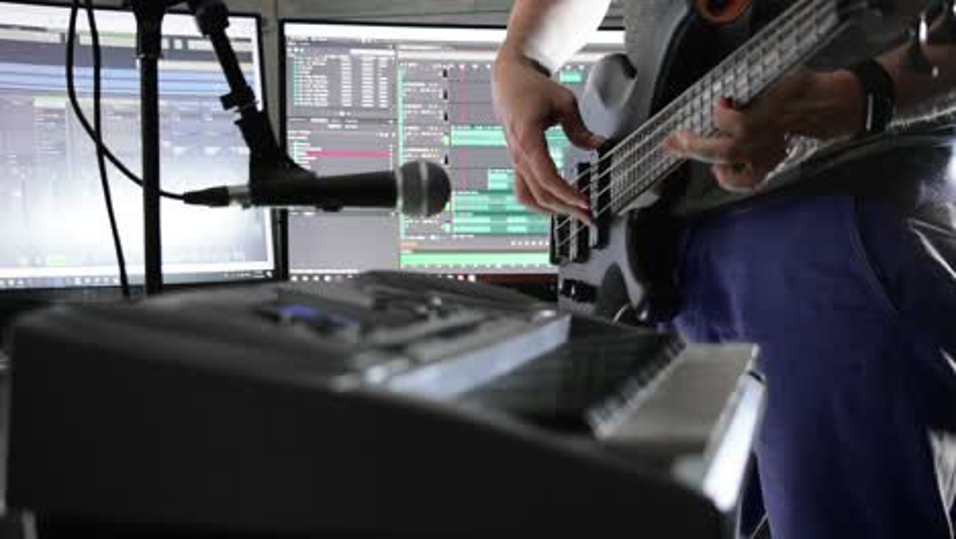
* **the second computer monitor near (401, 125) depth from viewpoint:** 182 cm.
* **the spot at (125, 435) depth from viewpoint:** 65 cm.
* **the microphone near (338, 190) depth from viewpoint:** 98 cm.
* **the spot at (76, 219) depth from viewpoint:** 163 cm.
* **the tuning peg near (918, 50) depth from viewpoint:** 99 cm.
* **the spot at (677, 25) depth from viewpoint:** 122 cm.
